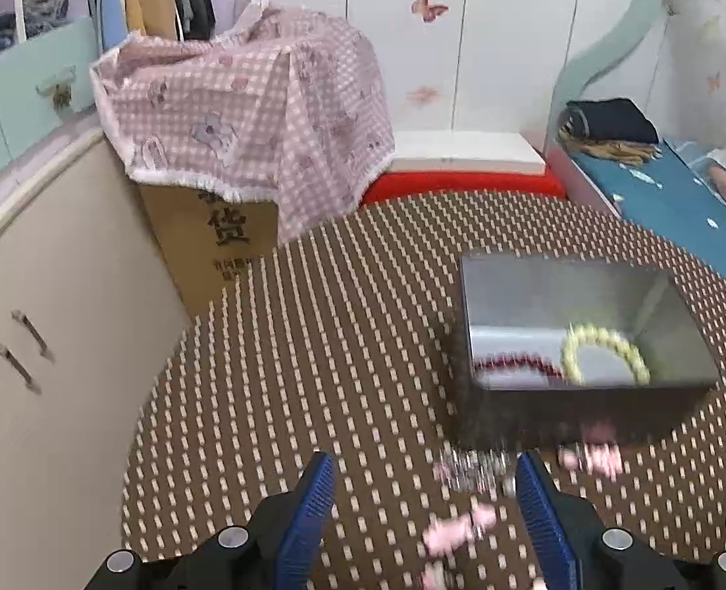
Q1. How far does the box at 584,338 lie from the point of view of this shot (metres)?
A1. 0.259

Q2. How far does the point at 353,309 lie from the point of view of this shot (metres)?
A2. 0.310

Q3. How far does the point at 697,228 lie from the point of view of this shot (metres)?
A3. 0.901

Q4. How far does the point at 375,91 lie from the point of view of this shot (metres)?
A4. 1.259

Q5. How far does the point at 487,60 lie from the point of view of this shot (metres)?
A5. 1.307

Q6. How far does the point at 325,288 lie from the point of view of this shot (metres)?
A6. 0.331

